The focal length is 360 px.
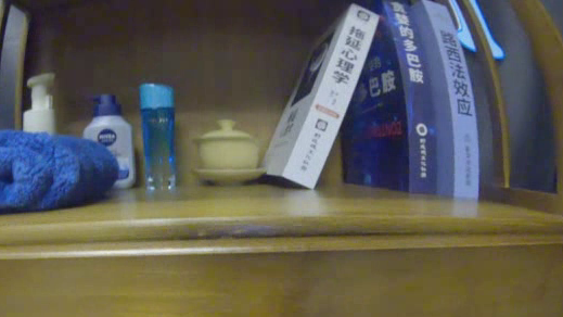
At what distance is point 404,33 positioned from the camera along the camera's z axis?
1.153 feet

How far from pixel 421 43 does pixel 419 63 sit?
29mm

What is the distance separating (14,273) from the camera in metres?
0.108

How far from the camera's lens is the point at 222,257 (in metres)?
0.126

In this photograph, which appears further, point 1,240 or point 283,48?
point 283,48

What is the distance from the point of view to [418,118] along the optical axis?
342 mm

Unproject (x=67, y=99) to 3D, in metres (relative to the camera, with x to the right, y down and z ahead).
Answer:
(-0.298, -0.123, 0.455)

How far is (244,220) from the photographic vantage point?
14.1cm

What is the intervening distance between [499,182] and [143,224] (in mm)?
304

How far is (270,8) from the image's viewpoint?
0.534 meters

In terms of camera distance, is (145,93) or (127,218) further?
(145,93)

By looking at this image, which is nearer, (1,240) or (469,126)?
(1,240)

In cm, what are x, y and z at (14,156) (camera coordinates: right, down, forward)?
(-15.4, -1.4, 17.0)

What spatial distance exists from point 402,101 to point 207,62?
287 millimetres

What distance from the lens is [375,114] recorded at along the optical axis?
404mm

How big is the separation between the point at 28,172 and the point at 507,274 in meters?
0.276

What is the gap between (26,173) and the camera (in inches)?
6.70
